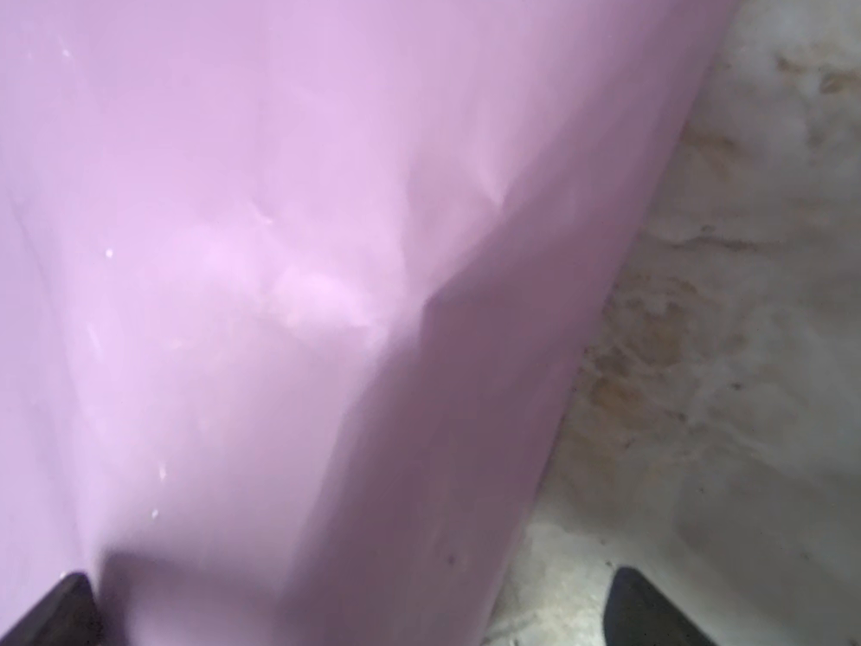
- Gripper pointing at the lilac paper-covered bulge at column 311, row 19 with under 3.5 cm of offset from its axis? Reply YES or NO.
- NO
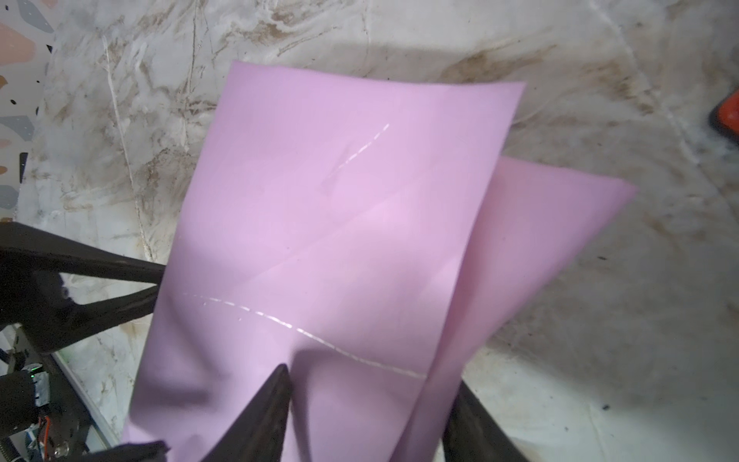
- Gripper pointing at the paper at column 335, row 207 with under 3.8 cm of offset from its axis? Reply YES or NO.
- NO
